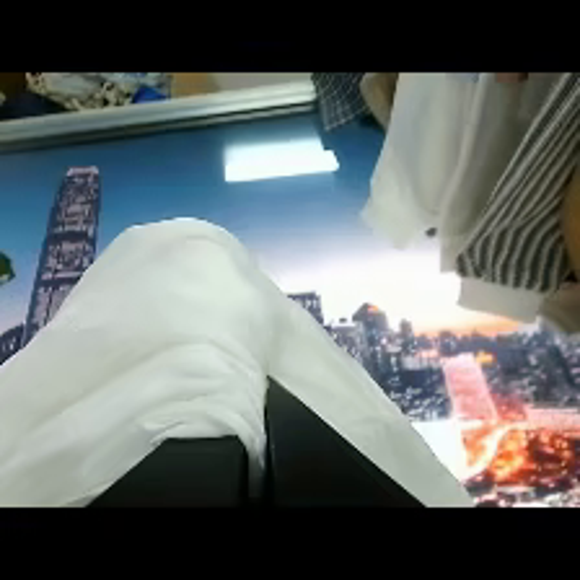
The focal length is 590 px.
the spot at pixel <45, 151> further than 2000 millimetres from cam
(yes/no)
No.
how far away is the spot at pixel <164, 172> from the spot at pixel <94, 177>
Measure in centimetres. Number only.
11.2
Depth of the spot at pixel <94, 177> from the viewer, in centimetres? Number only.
93.1
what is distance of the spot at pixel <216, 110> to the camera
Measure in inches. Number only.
37.9
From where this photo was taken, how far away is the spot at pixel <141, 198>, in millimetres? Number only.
892
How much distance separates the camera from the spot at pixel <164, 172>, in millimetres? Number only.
920
